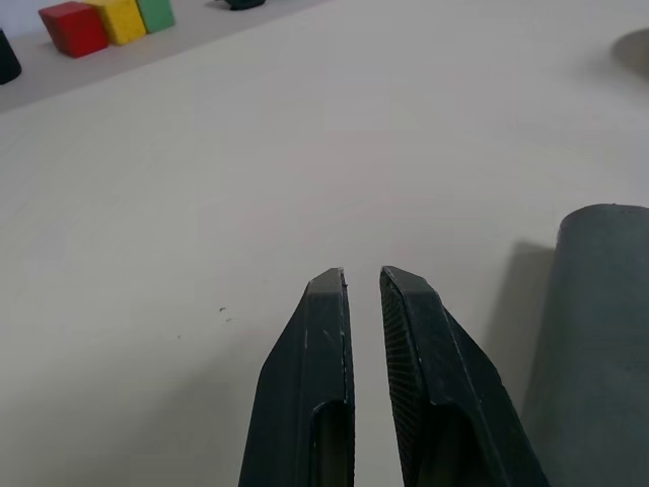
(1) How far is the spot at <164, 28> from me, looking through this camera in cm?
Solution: Approx. 47.1cm
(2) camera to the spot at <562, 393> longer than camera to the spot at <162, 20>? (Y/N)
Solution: N
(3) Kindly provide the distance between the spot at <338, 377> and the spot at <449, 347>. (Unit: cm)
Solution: Approx. 2.0cm
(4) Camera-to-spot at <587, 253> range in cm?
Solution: Approx. 15.6cm
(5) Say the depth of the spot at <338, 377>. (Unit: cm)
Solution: Approx. 6.1cm
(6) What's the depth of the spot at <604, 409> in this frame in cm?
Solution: Approx. 11.4cm
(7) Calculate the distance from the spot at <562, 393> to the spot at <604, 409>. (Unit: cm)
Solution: Approx. 1.1cm
